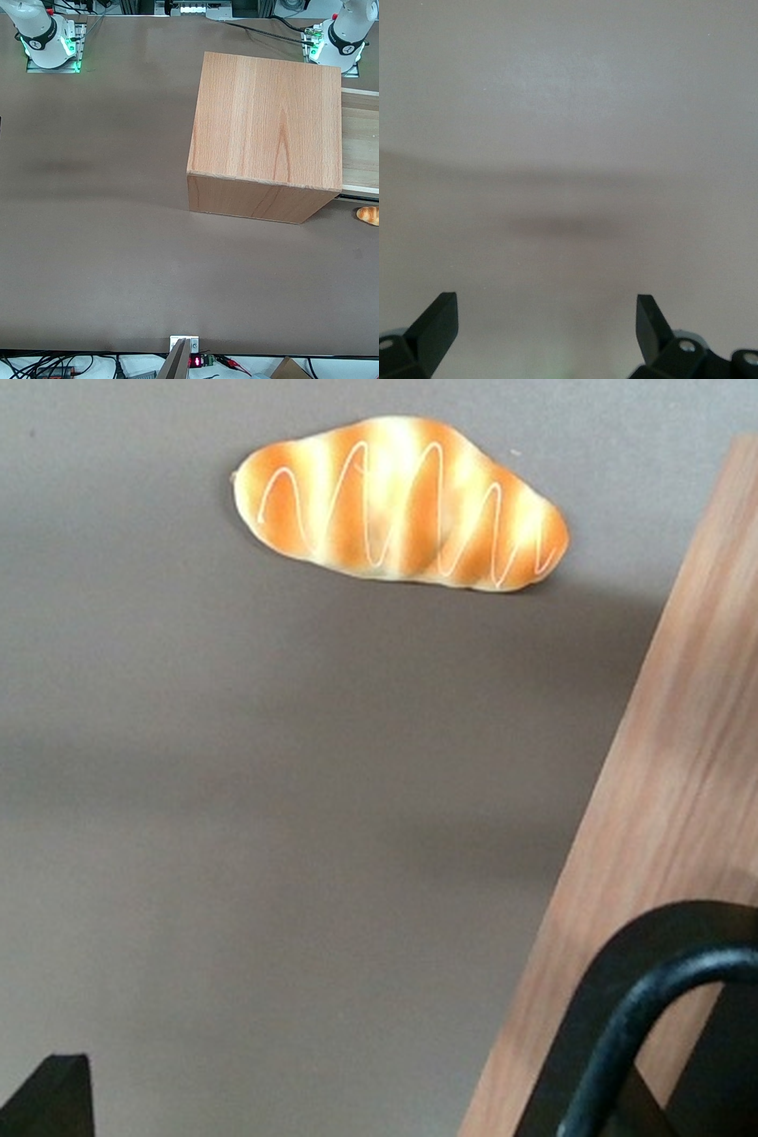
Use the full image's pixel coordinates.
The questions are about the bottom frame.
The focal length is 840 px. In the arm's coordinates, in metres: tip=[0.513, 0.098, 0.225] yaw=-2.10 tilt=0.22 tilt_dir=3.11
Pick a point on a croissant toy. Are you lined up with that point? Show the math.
Croissant toy: at (402, 504)
Where the gripper would land: (308, 699)
Error right in the picture ≈ 0.038 m
Error up in the picture ≈ 0.085 m
Picture right, in the arm's axes = (cos(yaw), sin(yaw)) = (cos(-2.10), sin(-2.10)) = (-0.505, -0.863)
Picture up, in the arm's axes = (-sin(yaw), cos(yaw)) = (0.863, -0.505)
Move = error right · picture right + error up · picture up = 0.038 · (-0.505, -0.863) + 0.085 · (0.863, -0.505) = (0.054, -0.076) m
Goal = tip + move = (0.513, 0.098) + (0.054, -0.076) = (0.567, 0.022) m
Length of the move = √(0.054² + (-0.076)²) = 0.093 m
Lined up (within 0.02 m)? 0.093 ≥ 0.02, so no
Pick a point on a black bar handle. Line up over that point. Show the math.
Black bar handle: at (593, 1034)
Where the gripper would land: (308, 699)
Error right in the picture ≈ 0.039 m
Error up in the picture ≈ 0.022 m, ignoring height (the point only appears below the landing spot because of the viewpoint)
Picture right, in the arm's axes = (cos(yaw), sin(yaw)) = (cos(-2.10), sin(-2.10)) = (-0.505, -0.863)
Picture up, in the arm's axes = (-sin(yaw), cos(yaw)) = (0.863, -0.505)
Move = error right · picture right + error up · picture up = 0.039 · (-0.505, -0.863) + 0.022 · (0.863, -0.505) = (-0.001, -0.045) m
Goal = tip + move = (0.513, 0.098) + (-0.001, -0.045) = (0.512, 0.053) m
Length of the move = √((-0.001)² + (-0.045)²) = 0.045 m
Lined up before the move (within 0.02 m)? 0.045 ≥ 0.02, so no
